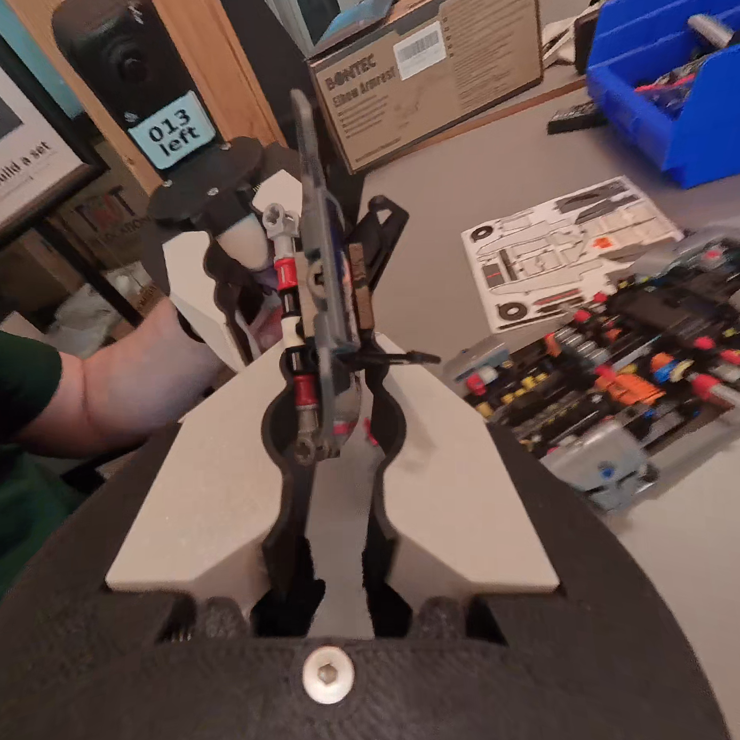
1. Give me the depth of the big part-built model @ (686, 365).
Options: 1.113 m | 0.248 m | 2.356 m | 0.525 m
0.248 m
2. Give me the depth of the point at (652, 492).
Options: 0.377 m | 0.238 m
0.238 m
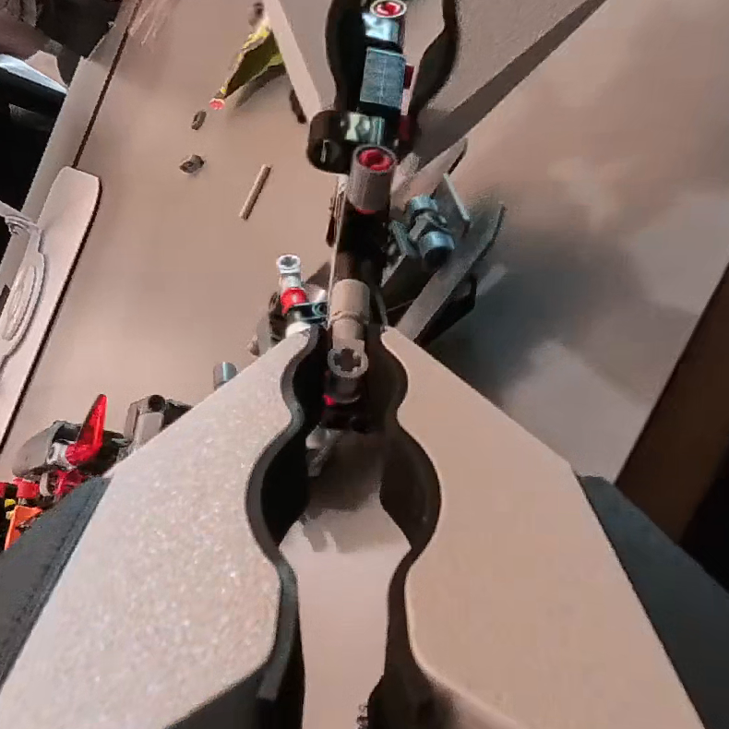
3. Give me the depth of the table @ (662, 101).
Options: 0.084 m | 0.165 m
0.165 m
4. Give me the depth of the point at (375, 286).
Options: 0.241 m | 0.142 m
0.142 m
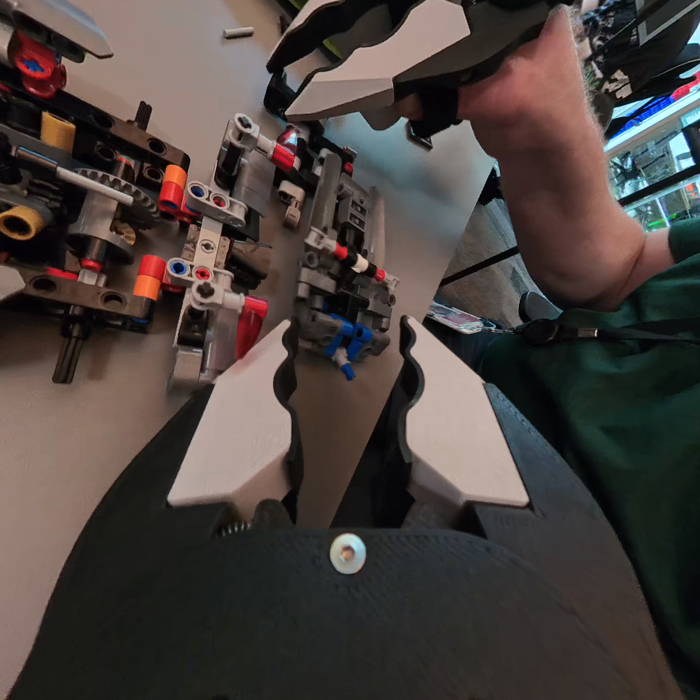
5. Give me the depth of the large black geared chassis @ (88, 213).
Options: 0.063 m | 0.039 m | 0.099 m
0.099 m
6. Give me the depth of the point at (664, 88).
Options: 1.286 m | 0.873 m | 0.592 m
1.286 m
